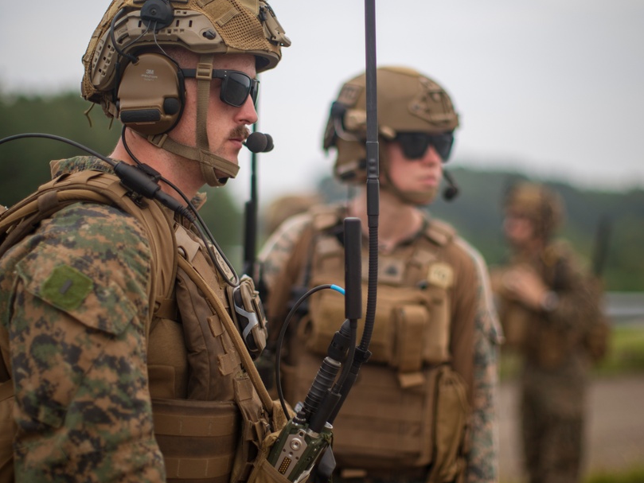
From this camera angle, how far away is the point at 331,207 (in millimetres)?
3759

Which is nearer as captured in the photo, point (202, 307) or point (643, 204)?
point (202, 307)

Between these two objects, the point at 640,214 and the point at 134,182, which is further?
the point at 640,214

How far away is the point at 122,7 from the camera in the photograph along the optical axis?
6.76 feet

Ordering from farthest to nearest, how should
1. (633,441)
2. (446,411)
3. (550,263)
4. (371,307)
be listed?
(633,441), (550,263), (446,411), (371,307)

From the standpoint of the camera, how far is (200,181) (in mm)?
2179

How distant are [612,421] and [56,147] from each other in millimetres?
8615

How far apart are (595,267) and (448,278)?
656cm

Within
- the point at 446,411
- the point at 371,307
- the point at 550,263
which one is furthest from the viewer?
the point at 550,263

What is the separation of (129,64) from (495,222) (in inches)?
558

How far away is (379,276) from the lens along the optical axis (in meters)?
3.45

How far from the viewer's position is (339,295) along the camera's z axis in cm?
328

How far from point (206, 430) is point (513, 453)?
7068 millimetres

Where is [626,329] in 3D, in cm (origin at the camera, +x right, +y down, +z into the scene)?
(691, 200, 1508)

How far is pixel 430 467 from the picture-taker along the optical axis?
10.8 feet

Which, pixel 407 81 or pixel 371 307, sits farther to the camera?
pixel 407 81

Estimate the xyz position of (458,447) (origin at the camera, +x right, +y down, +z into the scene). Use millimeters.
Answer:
(681, 1032, 3322)

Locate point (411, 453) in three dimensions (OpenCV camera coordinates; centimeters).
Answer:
(44, 103, 321)

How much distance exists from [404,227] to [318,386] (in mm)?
1742

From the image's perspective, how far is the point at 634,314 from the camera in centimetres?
1105

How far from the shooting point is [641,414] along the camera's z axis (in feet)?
32.0

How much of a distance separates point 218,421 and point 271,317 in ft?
4.98

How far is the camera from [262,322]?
2.26 meters
